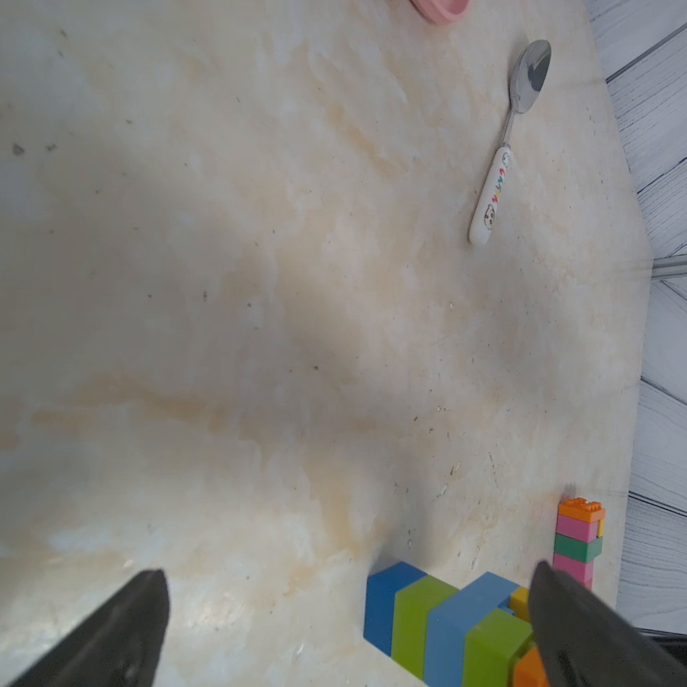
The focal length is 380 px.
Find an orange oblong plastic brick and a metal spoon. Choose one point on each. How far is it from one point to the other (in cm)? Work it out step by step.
Orange oblong plastic brick: pixel (577, 509), depth ≈ 40.8 cm
Metal spoon: pixel (531, 67), depth ≈ 29.7 cm
Offset in the image plane ≈ 37.3 cm
Depth offset = 40.8 - 29.7 = 11.1 cm
Distance = sqrt(offset in the image plane^2 + depth offset^2) = sqrt(37.3^2 + 11.1^2) = 38.9 cm
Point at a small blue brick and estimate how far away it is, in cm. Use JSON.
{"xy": [394, 578], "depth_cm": 20.8}
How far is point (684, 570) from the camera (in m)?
0.649
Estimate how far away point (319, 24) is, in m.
0.169
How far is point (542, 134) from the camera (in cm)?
35.0
